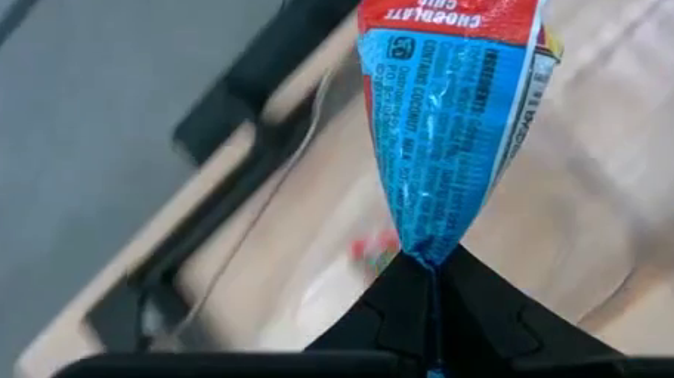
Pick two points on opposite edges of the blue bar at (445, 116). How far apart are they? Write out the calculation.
Physical span ≈ 3.1 cm
Edge pixels: (370, 127), (538, 103)
Span in the image = √((538 - 370)² + (127 - 103)²) = 170 px
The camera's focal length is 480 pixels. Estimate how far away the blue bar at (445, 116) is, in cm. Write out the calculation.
Distance from the camera = focal length × physical span / span in the image = 480 × 3.1 / 170 = 8.8 cm
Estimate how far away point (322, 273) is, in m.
0.349
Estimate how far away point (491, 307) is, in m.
0.072
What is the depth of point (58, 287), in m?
1.369
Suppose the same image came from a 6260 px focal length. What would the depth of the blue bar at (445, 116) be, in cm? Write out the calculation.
Distance from the camera = focal length × physical span / span in the image = 6260 × 3.1 / 170 = 114.2 cm
